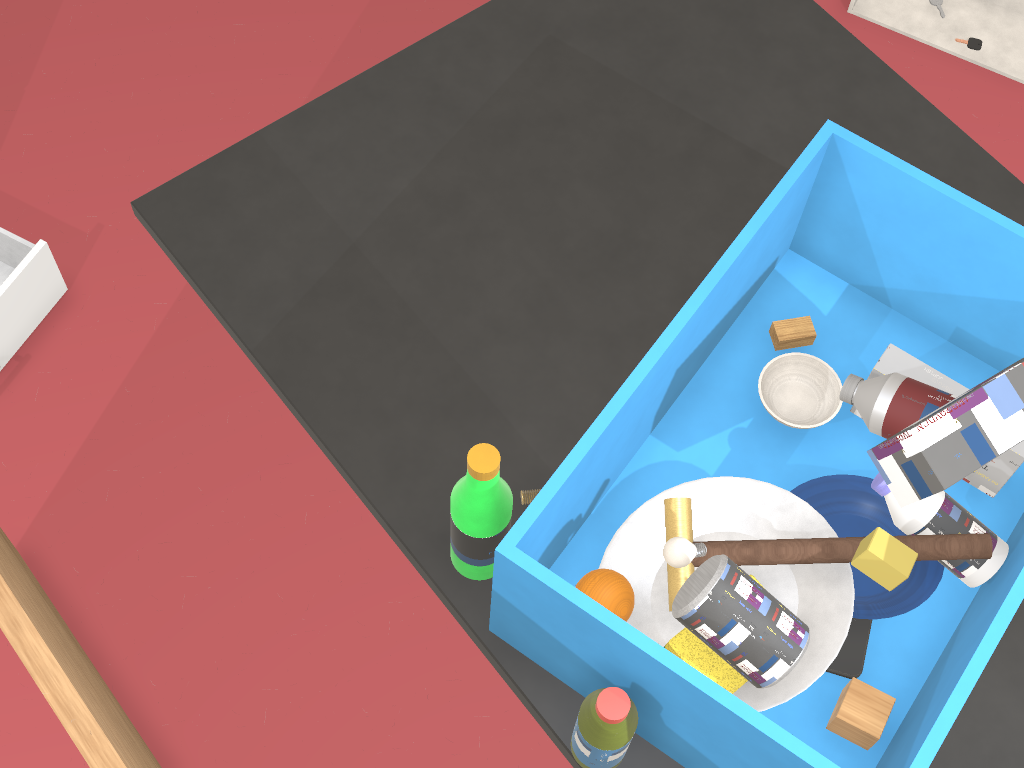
Operator: Depth of the bulb at (682, 551) from the viewer?
Robot: about 4.4 feet
Operator: How far apart, point to point, are the bulb at (682, 551) and point (1010, 355)?
Robot: about 1.6 feet
Operator: Compute the depth of point (773, 440) in camera coordinates.
Robot: about 5.0 feet
Operator: From the camera, how far is the block at (884, 559)?
Robot: about 4.3 feet
Operator: Depth estimate for the cube at (861, 713), please.
Robot: about 4.4 feet
Operator: Distance between point (920, 275) and point (773, 440) please
Robot: about 0.8 feet
Operator: how far is it the cube at (861, 713) to the block at (884, 559)
Robot: about 0.5 feet
